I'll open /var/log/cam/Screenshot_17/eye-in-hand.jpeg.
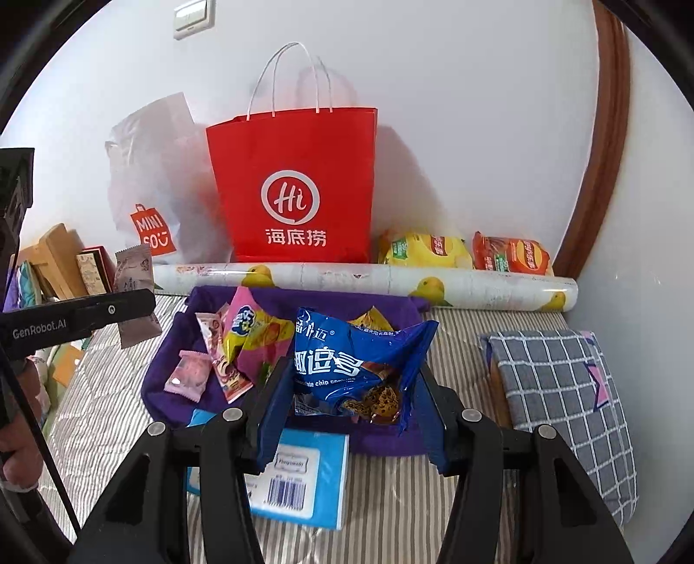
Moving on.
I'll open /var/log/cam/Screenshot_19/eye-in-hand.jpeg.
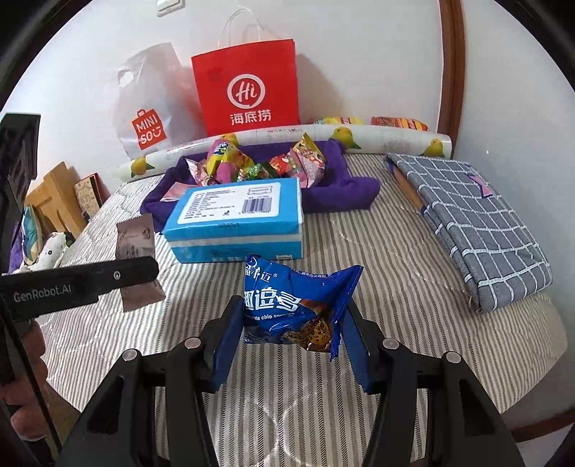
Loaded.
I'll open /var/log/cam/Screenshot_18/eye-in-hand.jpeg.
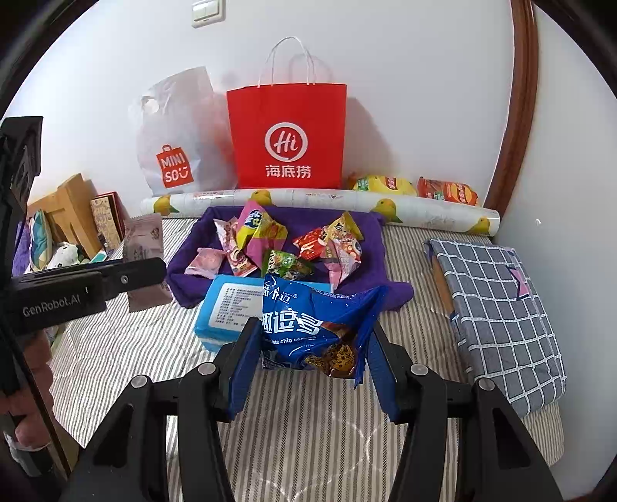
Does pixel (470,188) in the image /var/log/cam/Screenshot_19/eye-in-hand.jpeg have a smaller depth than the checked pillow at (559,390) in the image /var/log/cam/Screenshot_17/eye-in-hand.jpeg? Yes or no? No.
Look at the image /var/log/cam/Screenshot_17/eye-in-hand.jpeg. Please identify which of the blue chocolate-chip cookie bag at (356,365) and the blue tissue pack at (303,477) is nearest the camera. blue chocolate-chip cookie bag
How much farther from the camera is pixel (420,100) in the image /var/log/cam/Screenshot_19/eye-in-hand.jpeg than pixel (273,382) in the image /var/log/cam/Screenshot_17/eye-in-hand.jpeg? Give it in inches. 15.5
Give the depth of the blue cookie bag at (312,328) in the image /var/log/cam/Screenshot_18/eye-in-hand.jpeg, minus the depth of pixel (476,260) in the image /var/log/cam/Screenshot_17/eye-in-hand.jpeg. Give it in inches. -13.7
